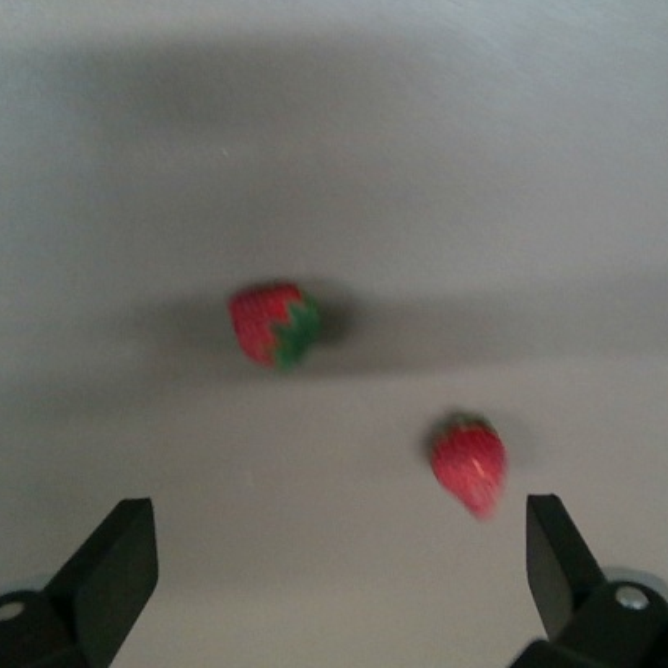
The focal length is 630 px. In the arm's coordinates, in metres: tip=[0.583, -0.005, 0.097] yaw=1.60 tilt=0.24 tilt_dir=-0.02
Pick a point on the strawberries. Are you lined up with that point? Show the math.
Strawberries: pixel (276, 326)
Spot straight below the gripper: (357, 338)
Error right in the picture ~ -0.029 m
Error up in the picture ~ 0.015 m
Picture right, in the arm's axes = (cos(yaw), sin(yaw)) = (cos(1.60), sin(1.60)) = (-0.029, 1.000)
Picture up, in the arm's axes = (-sin(yaw), cos(yaw)) = (-1.000, -0.029)
Move = error right * picture right + error up * picture up = -0.029 * (-0.029, 1.000) + 0.015 * (-1.000, -0.029) = (-0.014, -0.029) m
New position = tip + move = (0.583, -0.005) + (-0.014, -0.029) = (0.569, -0.034) m
Distance to move = sqrt((-0.014)**2 + (-0.029)**2) = 0.032 m
Lined up (within 0.02 m)? 0.032 >= 0.02, so no
